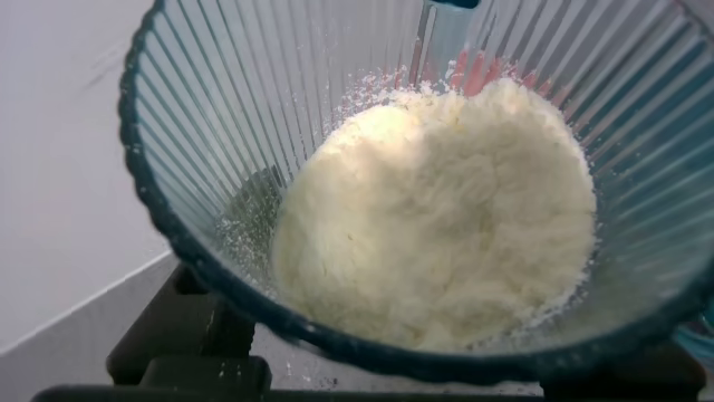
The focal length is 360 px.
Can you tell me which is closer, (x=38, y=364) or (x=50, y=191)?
(x=50, y=191)

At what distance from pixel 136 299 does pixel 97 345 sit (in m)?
0.089

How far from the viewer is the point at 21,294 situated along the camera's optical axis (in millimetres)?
507

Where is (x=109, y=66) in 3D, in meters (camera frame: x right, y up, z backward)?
(-0.198, 0.109, -0.293)

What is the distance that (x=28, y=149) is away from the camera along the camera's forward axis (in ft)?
1.090

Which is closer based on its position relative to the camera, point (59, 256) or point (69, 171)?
point (69, 171)

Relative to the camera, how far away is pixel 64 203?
1.298ft

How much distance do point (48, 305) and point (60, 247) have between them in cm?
17.1

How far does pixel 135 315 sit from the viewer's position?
50.1cm

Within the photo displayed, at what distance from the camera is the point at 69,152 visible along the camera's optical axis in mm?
345

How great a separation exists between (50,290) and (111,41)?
0.430 meters

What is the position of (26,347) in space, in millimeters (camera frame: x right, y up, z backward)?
(-553, -253, -609)

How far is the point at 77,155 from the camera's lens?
1.151 feet

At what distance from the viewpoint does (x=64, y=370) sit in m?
0.533

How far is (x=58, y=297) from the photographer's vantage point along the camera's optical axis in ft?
1.762

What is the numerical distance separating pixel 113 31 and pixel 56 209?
0.778 feet

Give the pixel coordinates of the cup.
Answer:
[368, 191]

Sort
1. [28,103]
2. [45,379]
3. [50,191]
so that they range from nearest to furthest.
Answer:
[28,103]
[50,191]
[45,379]
